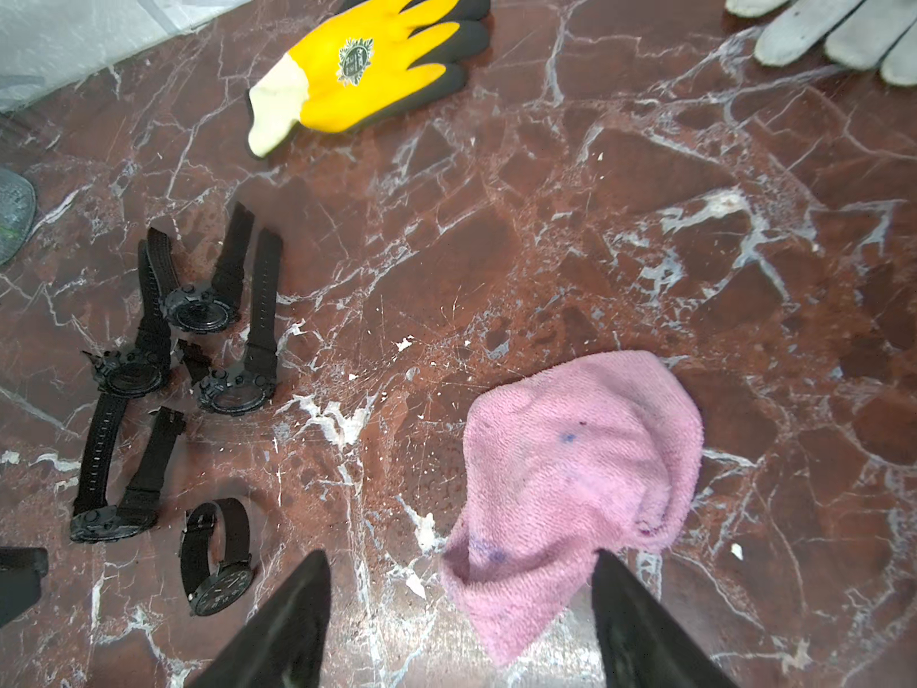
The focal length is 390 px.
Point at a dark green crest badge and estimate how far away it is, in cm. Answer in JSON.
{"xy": [354, 58], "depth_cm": 34.4}
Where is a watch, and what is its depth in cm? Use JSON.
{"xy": [216, 589], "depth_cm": 27.9}
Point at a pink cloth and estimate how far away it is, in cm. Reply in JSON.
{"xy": [583, 440], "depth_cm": 21.7}
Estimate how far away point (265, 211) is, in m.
0.376
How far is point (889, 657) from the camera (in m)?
0.192
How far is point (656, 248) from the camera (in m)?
0.260
